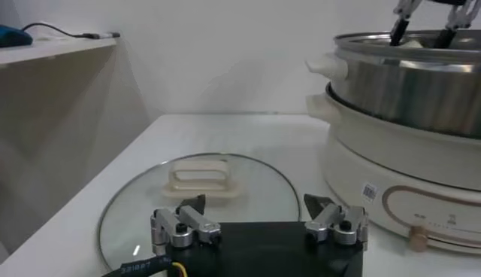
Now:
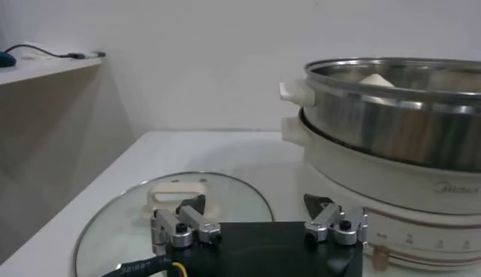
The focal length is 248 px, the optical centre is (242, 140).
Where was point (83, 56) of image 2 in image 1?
[98, 37]
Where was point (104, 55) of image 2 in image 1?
[119, 35]
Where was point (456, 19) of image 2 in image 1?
out of view
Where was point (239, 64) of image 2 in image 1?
[257, 42]
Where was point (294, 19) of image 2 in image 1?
out of view
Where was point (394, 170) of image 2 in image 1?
[438, 144]
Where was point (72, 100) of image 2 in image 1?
[88, 83]
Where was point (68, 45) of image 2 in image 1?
[82, 26]
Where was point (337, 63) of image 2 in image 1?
[366, 35]
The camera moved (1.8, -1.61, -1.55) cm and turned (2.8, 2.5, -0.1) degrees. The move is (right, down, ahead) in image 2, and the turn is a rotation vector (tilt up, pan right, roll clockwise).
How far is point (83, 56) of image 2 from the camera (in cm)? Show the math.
Match in image 1: (98, 37)
Lens distortion: small
Without the rotation = (98, 37) rotated by (-2.8, -2.5, 0.1) degrees = (86, 48)
Shift in y = 48 - 56 = -8 px, too small to triangulate
Estimated depth ~ 60.4 cm
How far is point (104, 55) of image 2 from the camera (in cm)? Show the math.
Match in image 1: (119, 35)
Lens distortion: small
Without the rotation = (119, 35) rotated by (-2.8, -2.5, 0.1) degrees = (108, 47)
Shift in y = 47 - 55 = -8 px, too small to triangulate
Estimated depth ~ 64.7 cm
